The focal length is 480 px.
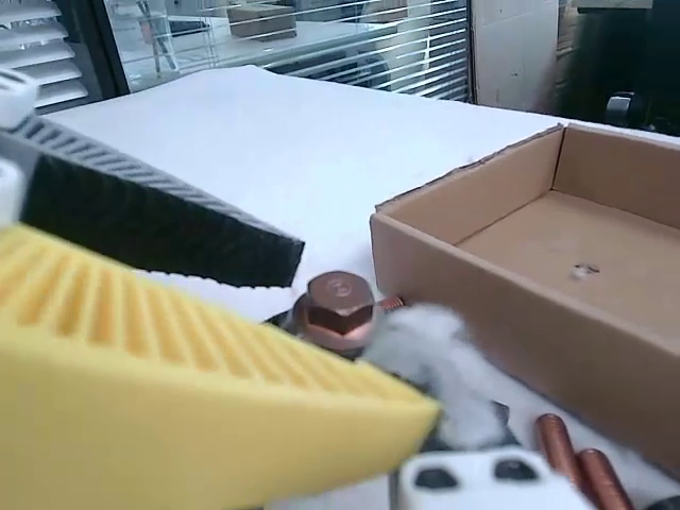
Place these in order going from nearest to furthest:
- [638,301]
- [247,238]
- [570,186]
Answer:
[247,238] → [638,301] → [570,186]

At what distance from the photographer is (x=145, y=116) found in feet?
1.907

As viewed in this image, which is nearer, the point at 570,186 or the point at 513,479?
the point at 513,479

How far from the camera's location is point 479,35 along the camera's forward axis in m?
1.071

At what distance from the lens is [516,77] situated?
1.193 meters

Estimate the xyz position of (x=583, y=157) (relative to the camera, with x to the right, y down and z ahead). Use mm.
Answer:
(144, -60, 296)

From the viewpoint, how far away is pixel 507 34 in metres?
1.116

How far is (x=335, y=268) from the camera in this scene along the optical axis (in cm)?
27.2

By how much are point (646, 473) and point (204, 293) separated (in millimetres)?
205

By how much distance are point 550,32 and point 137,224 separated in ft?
4.448

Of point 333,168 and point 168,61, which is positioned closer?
point 333,168

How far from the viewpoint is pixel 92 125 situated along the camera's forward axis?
0.554m

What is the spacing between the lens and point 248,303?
24.5 cm

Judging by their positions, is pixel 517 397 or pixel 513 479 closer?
pixel 513 479

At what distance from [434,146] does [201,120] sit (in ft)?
0.912

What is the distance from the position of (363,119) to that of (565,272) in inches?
13.21

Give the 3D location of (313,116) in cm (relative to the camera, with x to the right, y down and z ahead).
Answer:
(-4.0, -15.8, 54.5)

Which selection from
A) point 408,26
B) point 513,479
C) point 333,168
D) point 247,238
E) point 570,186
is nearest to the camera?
point 513,479

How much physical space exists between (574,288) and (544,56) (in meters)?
1.182

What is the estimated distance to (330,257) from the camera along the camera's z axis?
0.283 metres

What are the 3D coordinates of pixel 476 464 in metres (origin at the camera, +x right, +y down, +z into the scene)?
(0.020, 0.034, 0.077)

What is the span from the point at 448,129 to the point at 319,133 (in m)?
0.131

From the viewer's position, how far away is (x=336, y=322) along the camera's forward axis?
0.113 m
